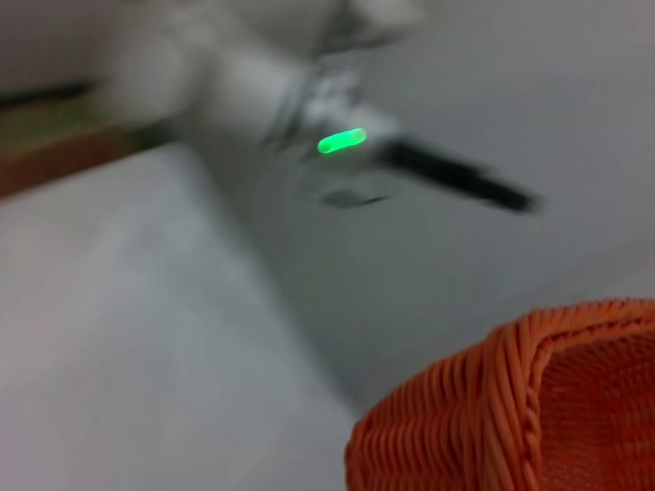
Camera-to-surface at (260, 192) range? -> 93 centimetres.
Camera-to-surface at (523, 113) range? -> 78 centimetres.
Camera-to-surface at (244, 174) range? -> 92 centimetres.
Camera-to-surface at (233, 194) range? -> 94 centimetres.
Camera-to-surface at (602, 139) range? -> 76 centimetres.
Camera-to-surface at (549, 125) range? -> 78 centimetres.
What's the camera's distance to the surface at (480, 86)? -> 78 centimetres.
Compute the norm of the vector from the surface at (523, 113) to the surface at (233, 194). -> 43 centimetres.
